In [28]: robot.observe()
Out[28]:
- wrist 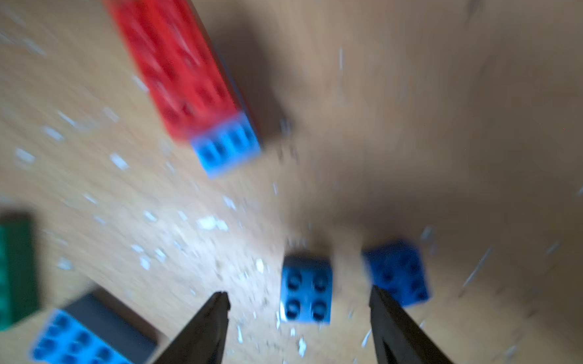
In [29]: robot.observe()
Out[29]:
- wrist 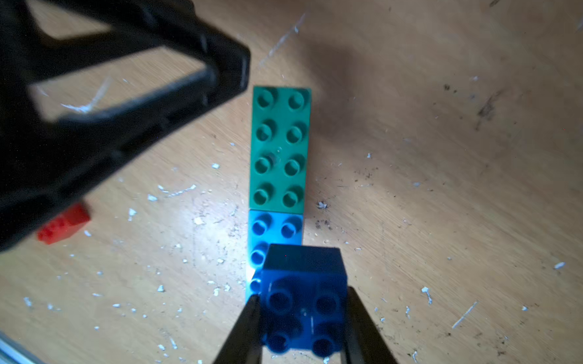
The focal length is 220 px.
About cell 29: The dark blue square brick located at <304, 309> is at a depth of 7.8 cm.
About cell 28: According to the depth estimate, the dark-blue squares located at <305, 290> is 13.7 cm from the camera.
